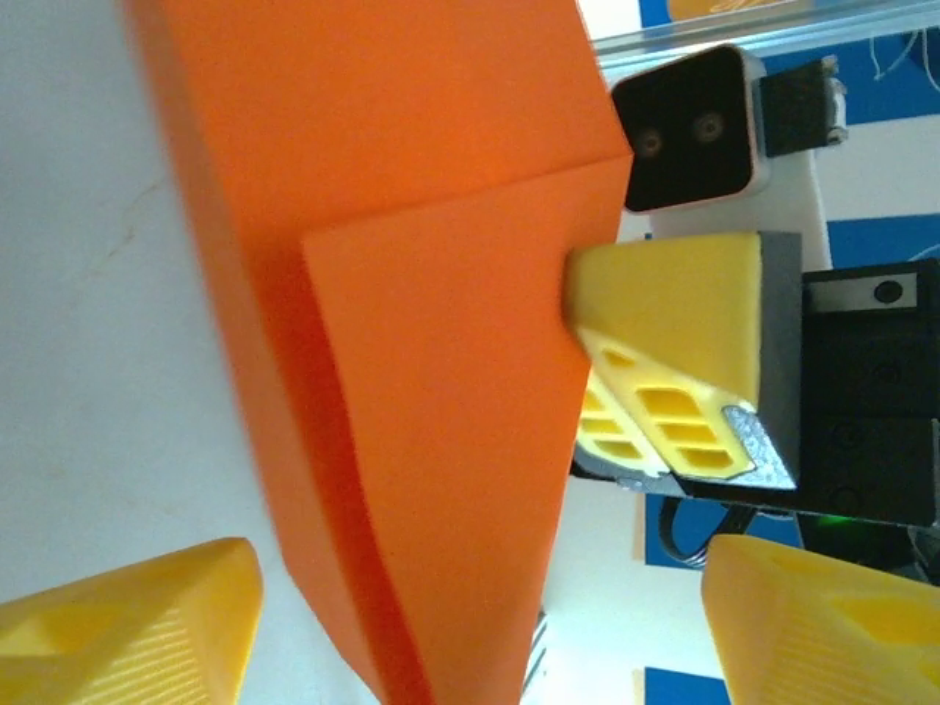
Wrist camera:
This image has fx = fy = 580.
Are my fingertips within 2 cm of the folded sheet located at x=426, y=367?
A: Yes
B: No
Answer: B
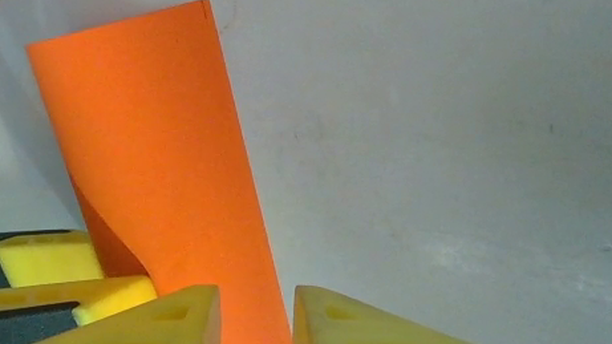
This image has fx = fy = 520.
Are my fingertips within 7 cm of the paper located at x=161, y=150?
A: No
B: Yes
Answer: A
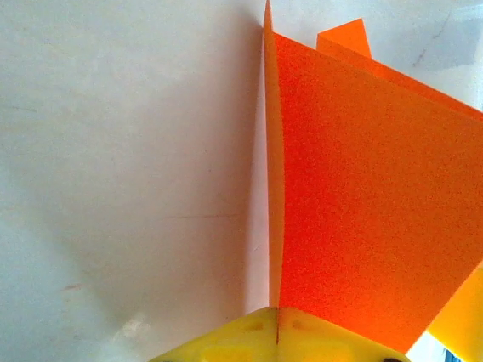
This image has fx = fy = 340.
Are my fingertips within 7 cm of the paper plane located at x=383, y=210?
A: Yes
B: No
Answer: A
